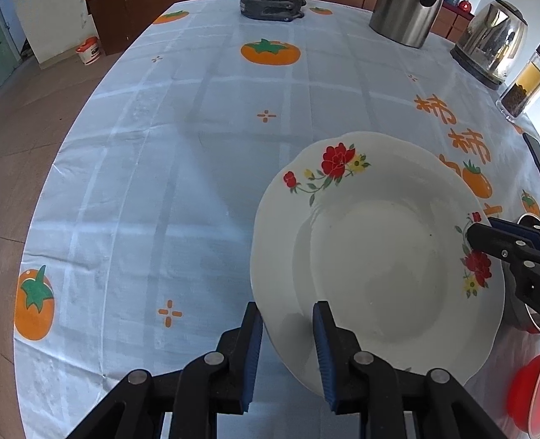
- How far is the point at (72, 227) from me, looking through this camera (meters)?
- Around 0.209 meters.
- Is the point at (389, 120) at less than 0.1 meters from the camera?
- Nope
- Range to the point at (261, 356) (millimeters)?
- 170 millimeters, roughly.
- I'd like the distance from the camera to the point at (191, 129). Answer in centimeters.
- It's about 25.8 centimeters away.
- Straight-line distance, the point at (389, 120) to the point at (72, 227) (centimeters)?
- roughly 38.1 centimeters
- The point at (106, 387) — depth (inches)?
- I'd say 5.9 inches.
